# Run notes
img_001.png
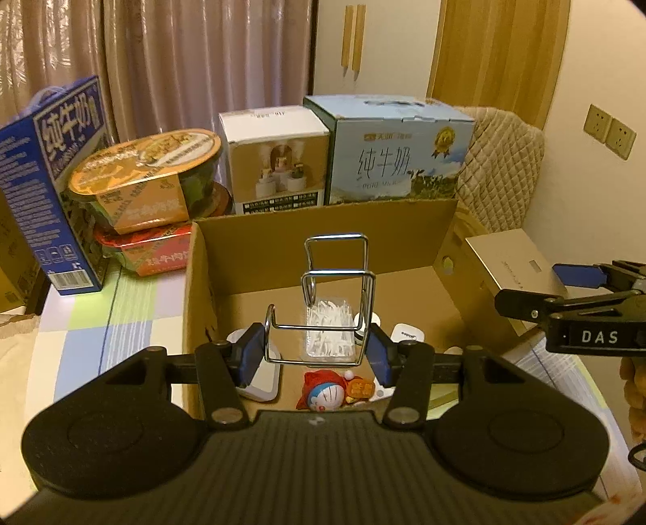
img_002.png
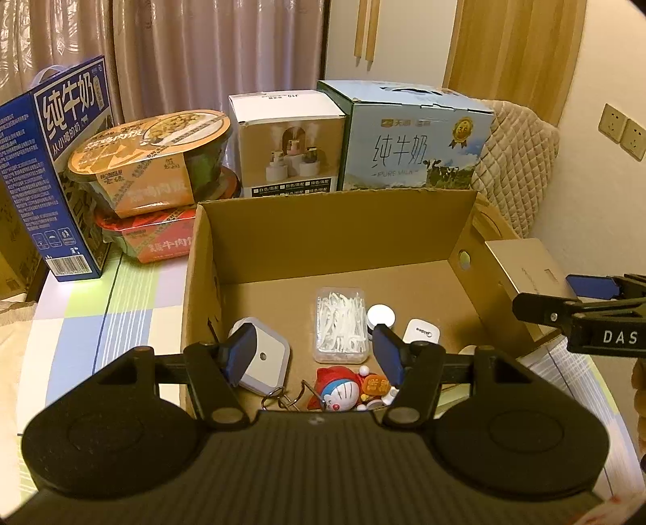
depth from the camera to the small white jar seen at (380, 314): 0.32 meters
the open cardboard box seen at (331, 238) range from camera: 0.34 meters
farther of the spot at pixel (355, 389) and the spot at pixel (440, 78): the spot at pixel (440, 78)
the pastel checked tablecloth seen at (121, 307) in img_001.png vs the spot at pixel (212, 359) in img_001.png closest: the spot at pixel (212, 359) in img_001.png
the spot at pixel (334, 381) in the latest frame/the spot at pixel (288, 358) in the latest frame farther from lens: the spot at pixel (288, 358) in the latest frame
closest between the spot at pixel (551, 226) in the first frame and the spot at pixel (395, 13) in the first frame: the spot at pixel (395, 13) in the first frame
